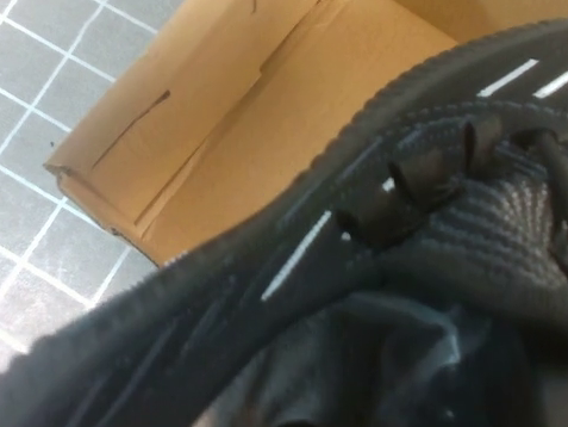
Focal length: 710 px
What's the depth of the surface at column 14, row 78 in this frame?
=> 428 millimetres
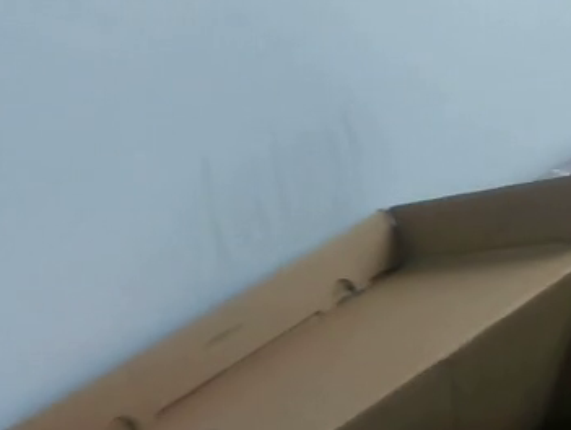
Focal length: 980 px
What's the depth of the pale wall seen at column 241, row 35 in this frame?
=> 622 millimetres
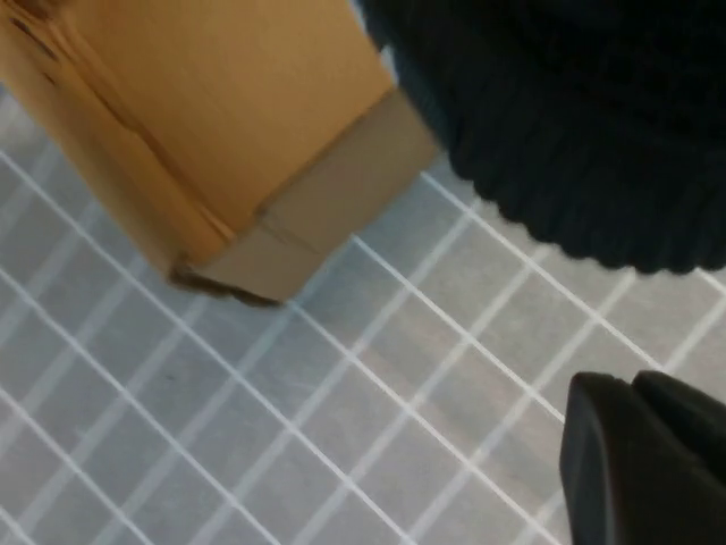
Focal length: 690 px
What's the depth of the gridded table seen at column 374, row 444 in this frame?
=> 349 millimetres
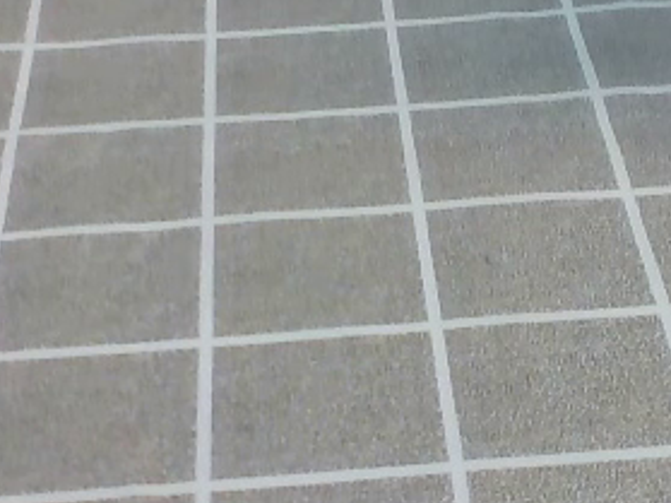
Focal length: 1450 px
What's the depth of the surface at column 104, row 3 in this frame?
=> 405 millimetres
